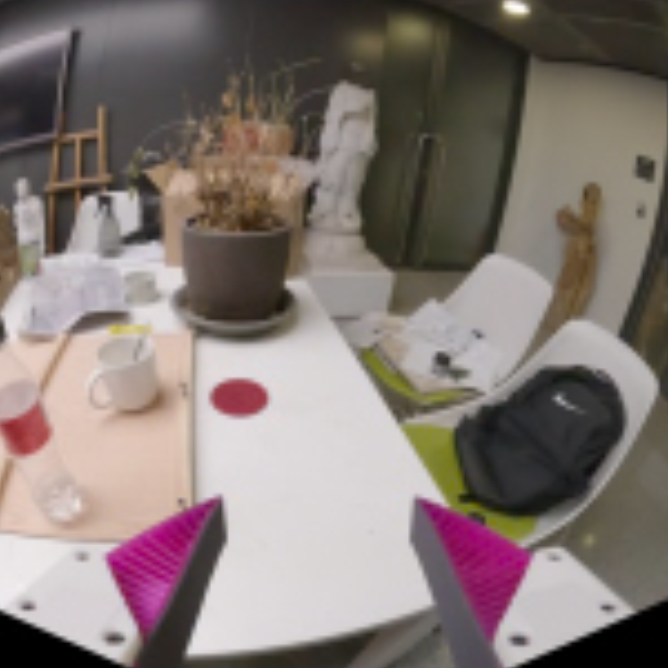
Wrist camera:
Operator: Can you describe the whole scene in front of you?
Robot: A white table holds a dry plant in a dark pot, a white mug, a plastic bottle and a flat red disc. To the right are white chairs with green seats, one with a black backpack on it and another with papers. Behind them are a white statue, a cardboard box, a wooden easel and dark walls.
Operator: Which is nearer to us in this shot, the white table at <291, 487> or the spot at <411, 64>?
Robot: the white table at <291, 487>
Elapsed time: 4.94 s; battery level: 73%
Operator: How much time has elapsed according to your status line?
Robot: The elapsed time is 4.94 s.
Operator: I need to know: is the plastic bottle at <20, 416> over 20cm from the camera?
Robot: yes
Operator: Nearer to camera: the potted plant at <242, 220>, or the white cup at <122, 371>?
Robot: the white cup
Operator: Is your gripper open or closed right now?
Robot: It is open.
